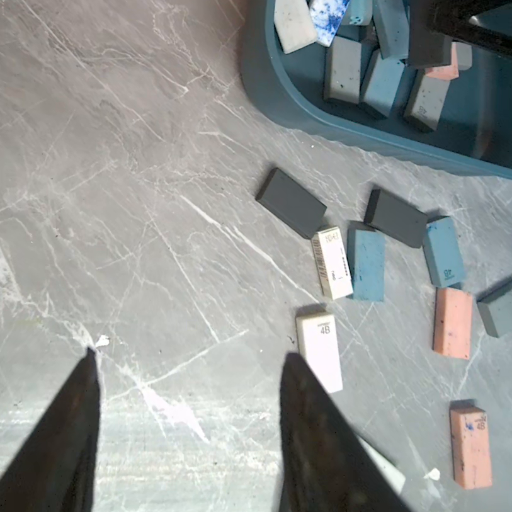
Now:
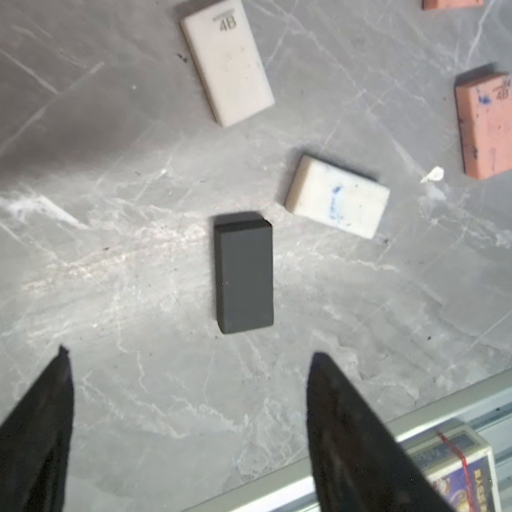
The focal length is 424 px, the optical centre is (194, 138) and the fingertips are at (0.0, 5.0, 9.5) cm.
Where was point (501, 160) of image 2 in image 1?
[480, 478]
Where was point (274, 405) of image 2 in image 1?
out of view
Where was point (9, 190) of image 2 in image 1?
[172, 399]
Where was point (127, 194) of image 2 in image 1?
[238, 424]
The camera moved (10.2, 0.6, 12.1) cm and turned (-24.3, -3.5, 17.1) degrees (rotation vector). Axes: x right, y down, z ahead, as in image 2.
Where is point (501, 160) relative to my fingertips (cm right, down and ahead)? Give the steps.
Match in image 1: (480, 478)
Lens distortion: small
Without the rotation = (480, 478) rotated by (24.3, 3.5, -17.1) degrees = (519, 174)
Shift in x = 519 − 501 = 18 px
Pixels from centre = 519 − 194 = 325 px
Depth = (focal length × move right − pixels from centre × move ahead) / shift = (424 × 10.2 − 325 × 12.1) / 18 = (4324.8 − 3932.5) / 18 = 392.3 / 18 = 21.8 cm
Right of the camera = (x − centre x) × depth / focal length = (501 − 194) × 21.8 / 424 = 15.8 cm
Down from the camera = (y − centre y) × depth / focal length = (160 − 138) × 21.8 / 424 = 1.1 cm
Offset = (right, down, depth) − fingertips = (15.8, 1.1, 21.8) − (0.0, 5.0, 9.5) = (15.8, -3.9, 12.3) cm
Between the fingers? no
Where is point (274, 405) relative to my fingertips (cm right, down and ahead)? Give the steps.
Match in image 1: out of view, so can't triangulate
Depth by eye ≈ 21.1 cm
Right of the camera ≈ 4.0 cm
Down from the camera ≈ 12.5 cm
Offset = (right, down, depth) − fingertips = (4.0, 12.5, 21.1) − (0.0, 5.0, 9.5) = (4.0, 7.5, 11.6) cm
Between the fingers? no
